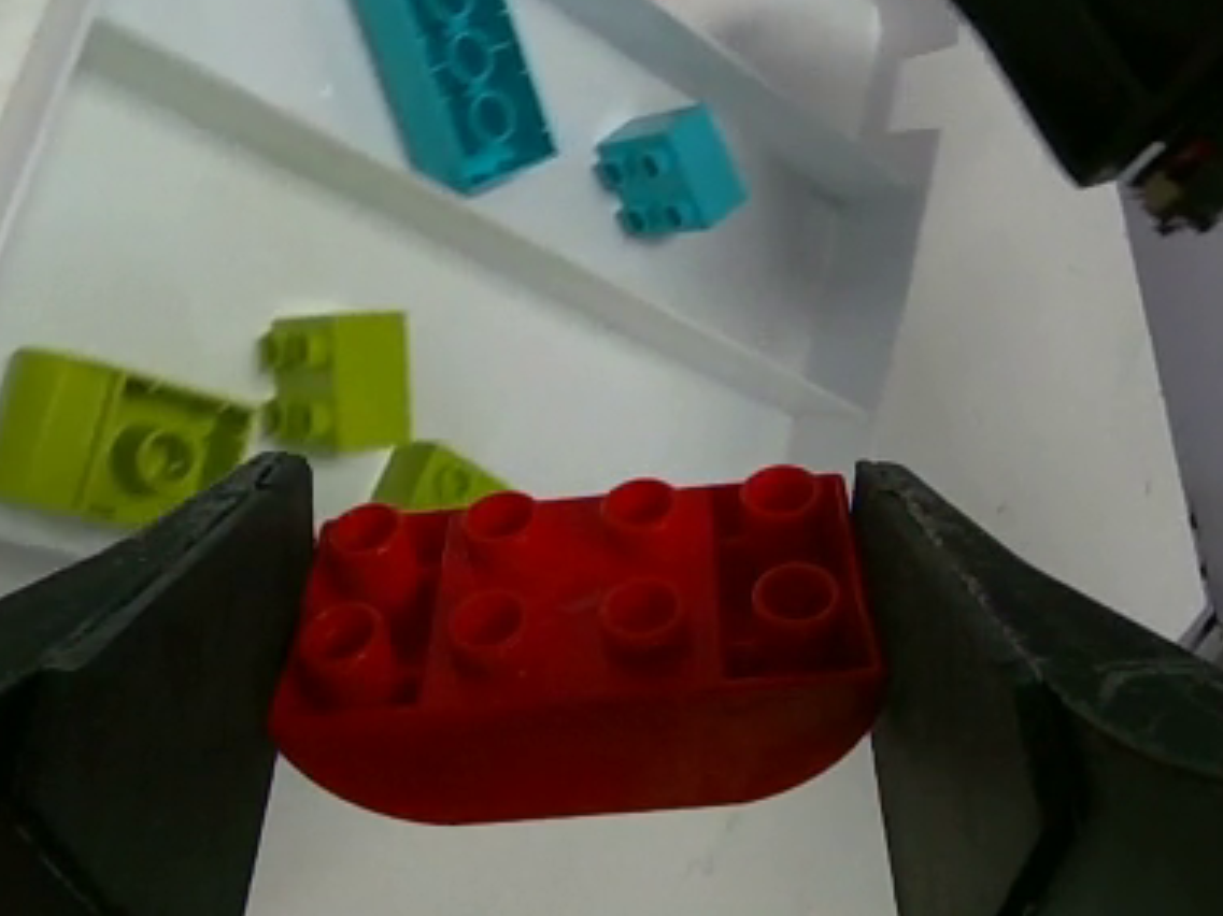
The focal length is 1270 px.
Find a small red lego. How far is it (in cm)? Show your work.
Pixel: (653, 643)
Edge pixels: (287, 677), (868, 625)
Apparent size = sqrt((868 - 287)^2 + (677 - 625)^2) = 583 px
True size ≈ 6.0 cm
Depth = focal length * true size / apparent size = 1270 * 6.0 / 583 = 13.1 cm
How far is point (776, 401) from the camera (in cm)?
41.8
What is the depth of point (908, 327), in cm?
47.9
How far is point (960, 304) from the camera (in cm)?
50.1
